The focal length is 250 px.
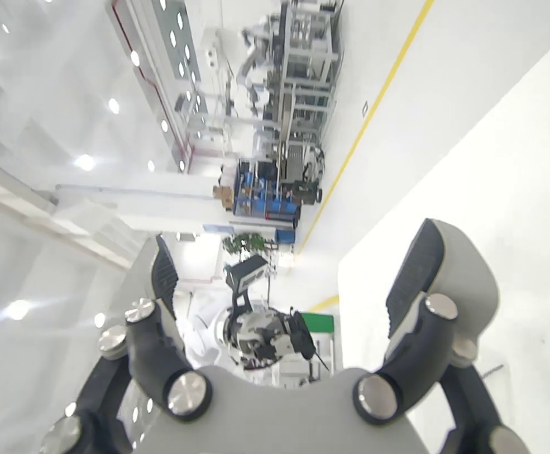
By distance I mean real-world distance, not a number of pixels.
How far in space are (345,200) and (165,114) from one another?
7013 mm

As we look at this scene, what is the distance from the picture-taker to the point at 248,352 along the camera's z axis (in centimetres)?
38.3

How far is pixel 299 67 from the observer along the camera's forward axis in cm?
370.9

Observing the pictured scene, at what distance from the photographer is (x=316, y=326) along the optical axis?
291.9cm

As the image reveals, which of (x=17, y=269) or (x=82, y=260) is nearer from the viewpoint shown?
(x=17, y=269)

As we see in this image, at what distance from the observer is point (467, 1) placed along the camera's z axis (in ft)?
3.976

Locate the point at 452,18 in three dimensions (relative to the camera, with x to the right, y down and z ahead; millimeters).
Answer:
(994, -1171, 1313)

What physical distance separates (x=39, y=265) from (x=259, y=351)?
712.7 centimetres

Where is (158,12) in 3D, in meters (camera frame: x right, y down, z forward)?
(-2.909, -5.411, 6.201)

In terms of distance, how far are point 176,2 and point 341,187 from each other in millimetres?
6656

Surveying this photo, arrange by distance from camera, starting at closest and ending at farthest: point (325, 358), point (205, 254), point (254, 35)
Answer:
point (325, 358), point (254, 35), point (205, 254)

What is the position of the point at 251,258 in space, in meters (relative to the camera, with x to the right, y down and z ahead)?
(-0.037, 0.051, 0.414)

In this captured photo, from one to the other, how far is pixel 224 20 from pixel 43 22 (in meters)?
3.655

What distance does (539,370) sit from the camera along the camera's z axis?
230 mm

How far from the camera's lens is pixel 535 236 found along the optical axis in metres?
0.240

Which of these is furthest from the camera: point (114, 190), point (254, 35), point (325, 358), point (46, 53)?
point (114, 190)

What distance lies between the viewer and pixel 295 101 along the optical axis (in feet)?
12.946

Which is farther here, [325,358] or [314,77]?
[314,77]

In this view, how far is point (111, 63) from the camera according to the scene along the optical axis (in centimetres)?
604.6

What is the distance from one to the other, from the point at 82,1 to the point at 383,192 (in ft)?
24.015

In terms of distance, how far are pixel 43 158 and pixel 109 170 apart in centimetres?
145.6

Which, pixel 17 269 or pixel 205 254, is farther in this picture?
pixel 205 254

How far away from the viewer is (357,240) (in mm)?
2533
